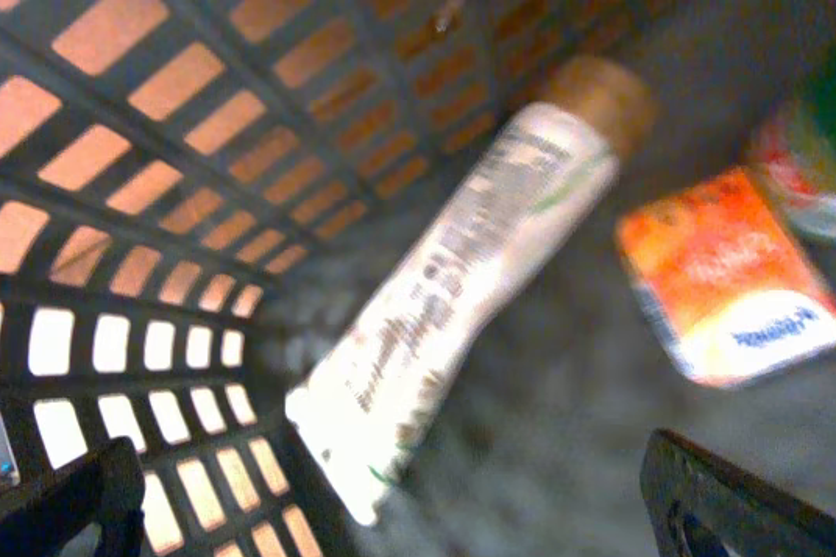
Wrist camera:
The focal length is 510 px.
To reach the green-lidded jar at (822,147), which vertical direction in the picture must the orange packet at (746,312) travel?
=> up
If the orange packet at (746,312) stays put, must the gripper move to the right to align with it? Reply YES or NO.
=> YES
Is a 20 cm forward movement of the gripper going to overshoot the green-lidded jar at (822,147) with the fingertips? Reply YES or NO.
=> YES
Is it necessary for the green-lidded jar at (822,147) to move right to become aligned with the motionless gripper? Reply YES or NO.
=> NO
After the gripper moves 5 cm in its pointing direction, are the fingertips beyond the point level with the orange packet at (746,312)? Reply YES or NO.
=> NO
